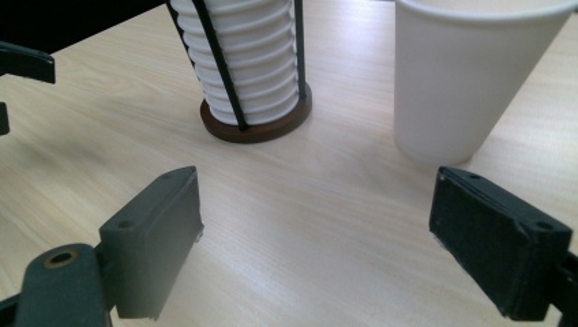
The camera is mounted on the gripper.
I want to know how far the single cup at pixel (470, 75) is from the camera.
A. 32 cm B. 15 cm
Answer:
B
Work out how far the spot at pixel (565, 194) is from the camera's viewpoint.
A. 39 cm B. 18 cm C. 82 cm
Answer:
B
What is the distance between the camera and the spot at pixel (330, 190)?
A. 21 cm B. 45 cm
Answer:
A
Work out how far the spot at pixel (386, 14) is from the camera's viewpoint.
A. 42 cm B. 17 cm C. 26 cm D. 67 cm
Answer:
A
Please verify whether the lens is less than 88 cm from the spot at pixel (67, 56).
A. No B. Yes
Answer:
B
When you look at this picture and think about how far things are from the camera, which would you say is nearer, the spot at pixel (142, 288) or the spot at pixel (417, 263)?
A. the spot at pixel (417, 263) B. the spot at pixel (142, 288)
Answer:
B
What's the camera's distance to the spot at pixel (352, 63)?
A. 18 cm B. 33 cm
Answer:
B
